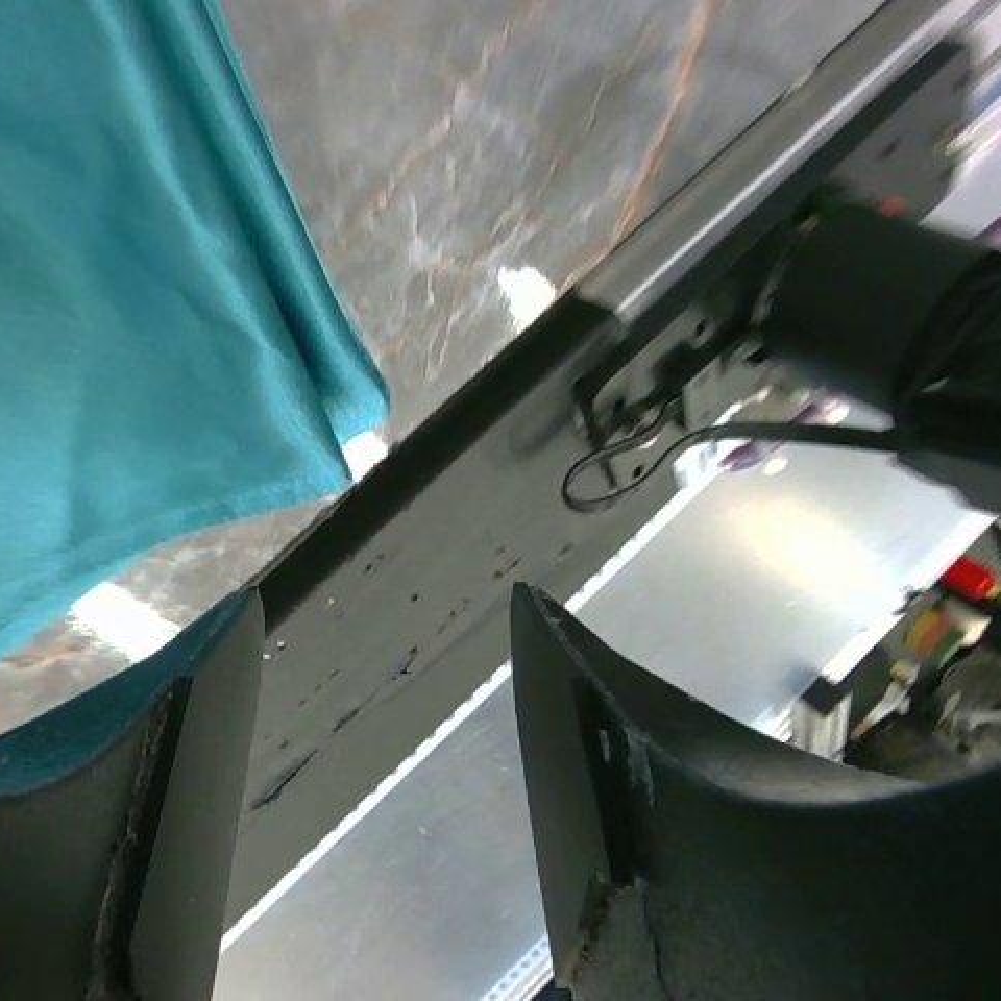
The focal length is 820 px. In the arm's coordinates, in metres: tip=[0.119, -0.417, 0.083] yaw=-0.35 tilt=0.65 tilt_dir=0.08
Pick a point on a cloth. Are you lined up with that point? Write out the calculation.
Cloth: pixel (36, 338)
Spot straight below the gripper: (243, 465)
Gap right in the image ≈ -0.033 m
Gap up in the image ≈ 0.035 m
Image right, in the arm's axes = (cos(yaw), sin(yaw)) = (cos(-0.35), sin(-0.35)) = (0.939, -0.343)
Image up, in the arm's axes = (-sin(yaw), cos(yaw)) = (0.343, 0.939)
Move = gap right × image right + gap up × image up = -0.033 × (0.939, -0.343) + 0.035 × (0.343, 0.939) = (-0.019, 0.044) m
Goal = tip + move = (0.119, -0.417) + (-0.019, 0.044) = (0.100, -0.373) m
Length of the move = √((-0.019)² + 0.044²) = 0.048 m
Lined up (within 0.02 m)? 0.048 ≥ 0.02, so no
